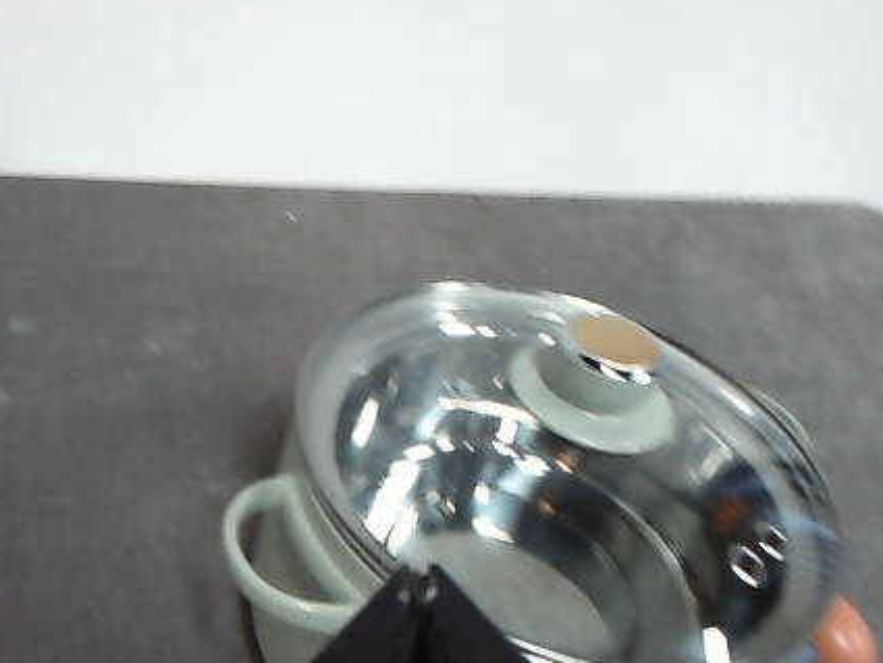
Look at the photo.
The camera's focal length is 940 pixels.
Query: From the jaws, how far left or right is the lid at pixel (441, 472)? [millimeters] Number only. Count right as positive.
Result: 12
Query: i need the depth for the lid at pixel (441, 472)
[millimeters] Number only.
Result: 493
